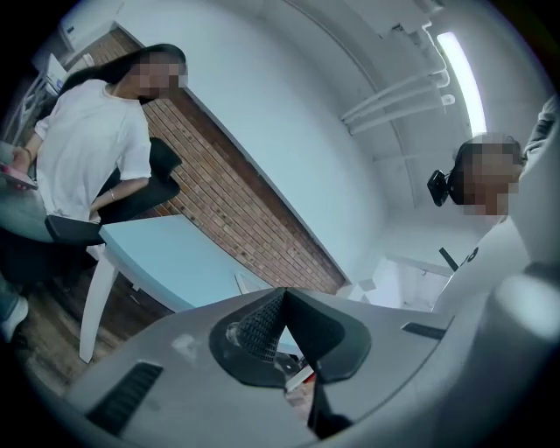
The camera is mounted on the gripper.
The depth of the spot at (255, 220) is 1.16 m.
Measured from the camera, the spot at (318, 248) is 1.53 m away.
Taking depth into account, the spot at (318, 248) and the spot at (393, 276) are 2.28 m apart.
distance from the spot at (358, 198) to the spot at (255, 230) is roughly 1.37 m
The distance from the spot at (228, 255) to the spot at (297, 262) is 0.74 m.
